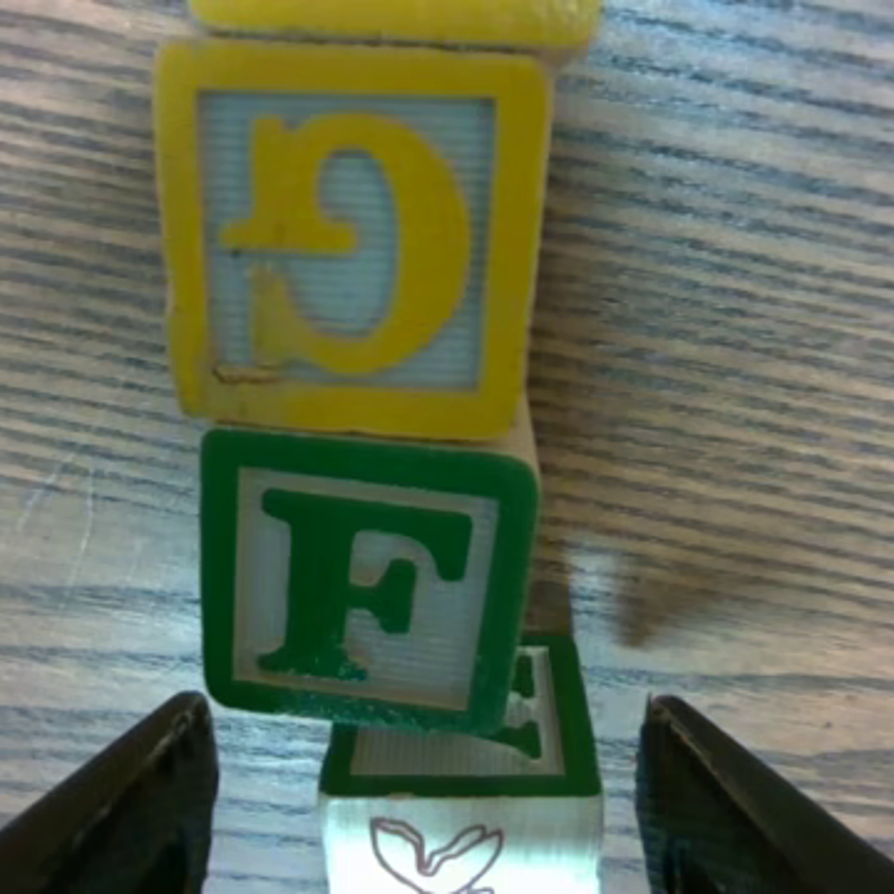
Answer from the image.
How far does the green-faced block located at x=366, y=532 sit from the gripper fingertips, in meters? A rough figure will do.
0.04 meters.
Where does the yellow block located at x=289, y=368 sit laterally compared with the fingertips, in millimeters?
11 millimeters to the left.
